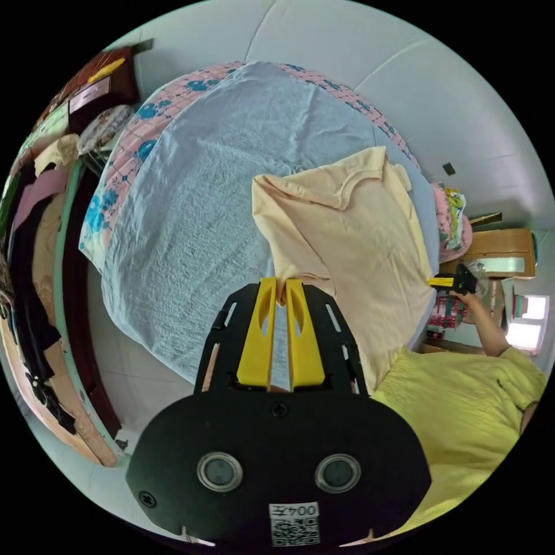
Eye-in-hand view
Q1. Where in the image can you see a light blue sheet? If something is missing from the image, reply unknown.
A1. (203,203)

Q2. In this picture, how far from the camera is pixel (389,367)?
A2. roughly 54.1cm

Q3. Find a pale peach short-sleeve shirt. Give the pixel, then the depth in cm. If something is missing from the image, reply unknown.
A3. (347,231), 42.9cm

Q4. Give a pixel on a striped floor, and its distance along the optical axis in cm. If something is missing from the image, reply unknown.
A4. unknown

